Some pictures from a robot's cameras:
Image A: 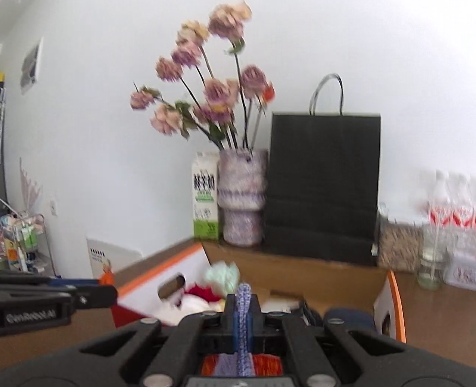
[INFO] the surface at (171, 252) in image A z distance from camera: 25.5 inches
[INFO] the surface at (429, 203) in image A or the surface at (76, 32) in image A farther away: the surface at (76, 32) in image A
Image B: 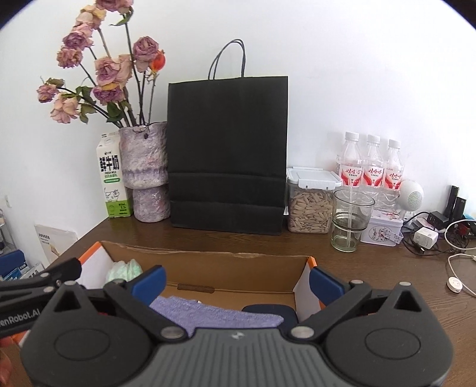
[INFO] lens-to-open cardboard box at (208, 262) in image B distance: 11.8 inches
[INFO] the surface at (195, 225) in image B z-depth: 19.7 inches
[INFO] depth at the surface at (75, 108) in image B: 13.5 inches
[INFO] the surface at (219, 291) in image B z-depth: 12.5 inches
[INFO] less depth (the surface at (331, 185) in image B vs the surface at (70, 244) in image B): the surface at (331, 185) in image B
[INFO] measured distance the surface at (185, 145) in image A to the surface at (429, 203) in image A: 28.1 inches
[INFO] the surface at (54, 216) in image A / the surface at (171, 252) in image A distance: 47.6 inches
